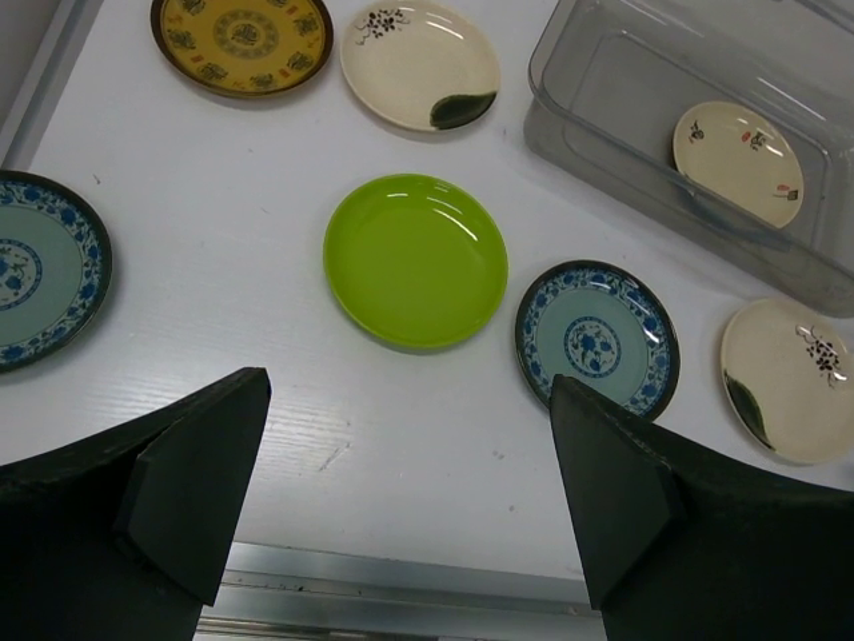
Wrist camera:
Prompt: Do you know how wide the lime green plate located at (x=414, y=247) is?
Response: That'd be about 15.0 centimetres.

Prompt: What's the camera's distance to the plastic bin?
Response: Close to 55.4 centimetres.

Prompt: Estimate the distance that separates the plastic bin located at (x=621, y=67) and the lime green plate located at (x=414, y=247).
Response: It's about 32.5 centimetres.

